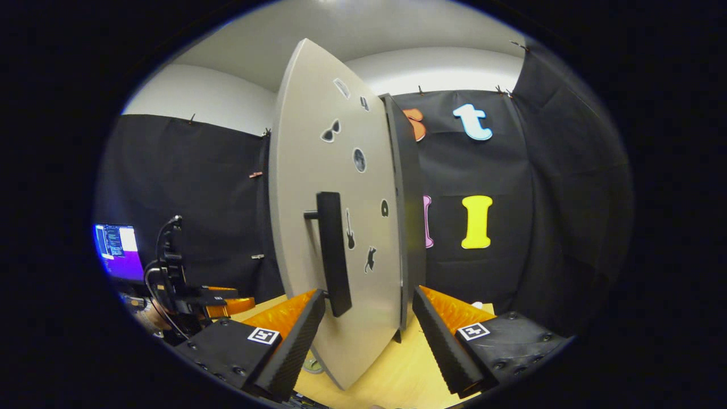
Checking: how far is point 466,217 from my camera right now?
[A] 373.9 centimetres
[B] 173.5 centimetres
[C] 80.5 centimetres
C
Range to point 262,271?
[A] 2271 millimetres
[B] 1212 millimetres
B
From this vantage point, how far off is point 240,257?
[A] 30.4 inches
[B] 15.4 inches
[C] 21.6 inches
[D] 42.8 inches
D
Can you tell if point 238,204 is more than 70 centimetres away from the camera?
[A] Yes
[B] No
A
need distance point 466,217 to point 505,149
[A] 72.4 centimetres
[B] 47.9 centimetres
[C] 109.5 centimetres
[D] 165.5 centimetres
B
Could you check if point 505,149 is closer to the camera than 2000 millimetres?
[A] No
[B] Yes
B
